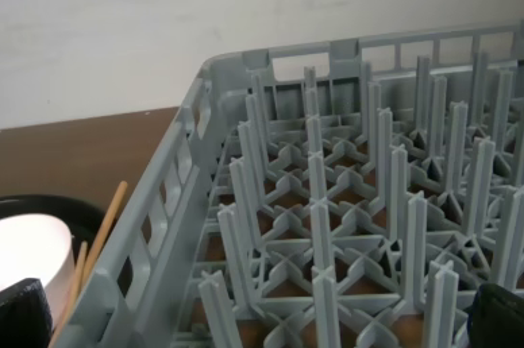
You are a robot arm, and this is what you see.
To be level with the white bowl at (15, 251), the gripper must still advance 21.2 centimetres.
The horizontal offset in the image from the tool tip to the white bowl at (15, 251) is 19.4 centimetres to the left.
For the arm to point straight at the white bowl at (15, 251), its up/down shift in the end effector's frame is 15.5 centimetres down.
